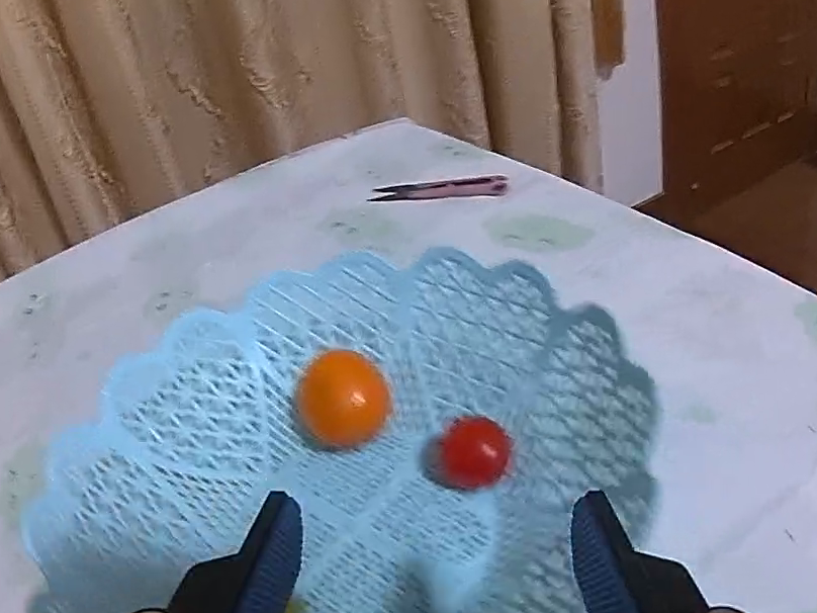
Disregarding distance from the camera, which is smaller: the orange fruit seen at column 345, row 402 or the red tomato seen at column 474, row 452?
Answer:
The red tomato
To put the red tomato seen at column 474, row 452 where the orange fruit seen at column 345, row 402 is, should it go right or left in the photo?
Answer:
Left
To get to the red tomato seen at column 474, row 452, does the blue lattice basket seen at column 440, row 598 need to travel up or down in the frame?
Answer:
Up
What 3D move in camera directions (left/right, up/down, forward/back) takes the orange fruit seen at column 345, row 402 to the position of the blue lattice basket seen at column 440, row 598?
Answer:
Right 36 mm, down 61 mm, back 46 mm
